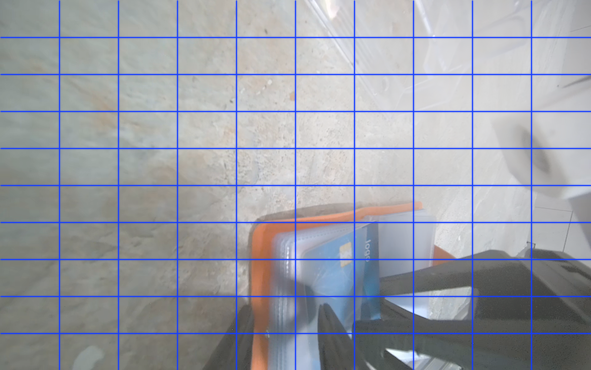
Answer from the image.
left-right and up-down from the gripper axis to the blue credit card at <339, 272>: 3.1 cm to the right / 0.1 cm up
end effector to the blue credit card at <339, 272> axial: 2.4 cm
